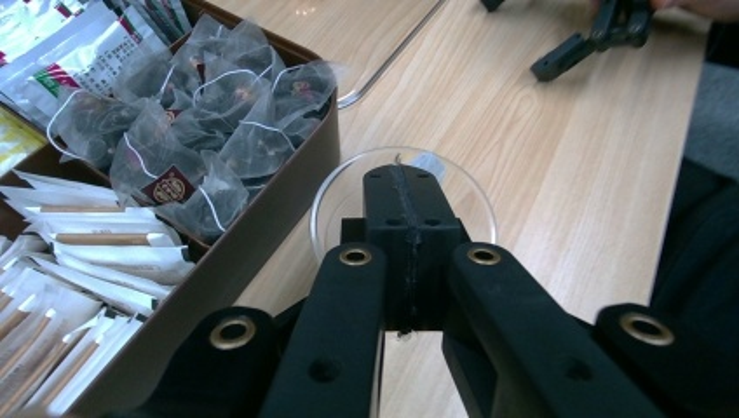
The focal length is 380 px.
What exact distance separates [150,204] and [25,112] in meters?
0.106

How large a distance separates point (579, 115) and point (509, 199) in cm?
10.2

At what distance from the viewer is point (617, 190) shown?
0.863ft

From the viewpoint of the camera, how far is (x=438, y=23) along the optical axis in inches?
13.30

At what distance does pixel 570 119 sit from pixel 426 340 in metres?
0.205

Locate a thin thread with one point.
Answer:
[398, 159]

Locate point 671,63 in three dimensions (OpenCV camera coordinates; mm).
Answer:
(259, -125, 322)

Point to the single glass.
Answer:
(321,209)

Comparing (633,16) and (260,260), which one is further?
(633,16)

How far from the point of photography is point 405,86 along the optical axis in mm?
303

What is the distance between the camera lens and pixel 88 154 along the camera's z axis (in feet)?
0.649

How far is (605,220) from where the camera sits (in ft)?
0.827

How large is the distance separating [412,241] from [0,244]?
217mm

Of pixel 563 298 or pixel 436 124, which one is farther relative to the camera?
pixel 436 124

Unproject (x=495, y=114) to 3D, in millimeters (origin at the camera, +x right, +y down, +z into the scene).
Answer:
(98, -74, 292)

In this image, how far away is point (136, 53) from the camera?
0.763ft

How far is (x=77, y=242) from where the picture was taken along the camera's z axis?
0.594ft

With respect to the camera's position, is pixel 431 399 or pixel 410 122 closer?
pixel 431 399

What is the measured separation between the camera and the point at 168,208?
18.6 centimetres
